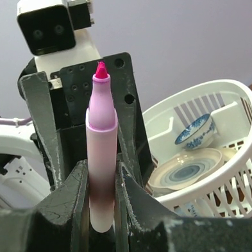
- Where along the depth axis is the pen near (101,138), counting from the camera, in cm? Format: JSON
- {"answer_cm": 11.1}
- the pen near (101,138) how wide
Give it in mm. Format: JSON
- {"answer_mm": 14}
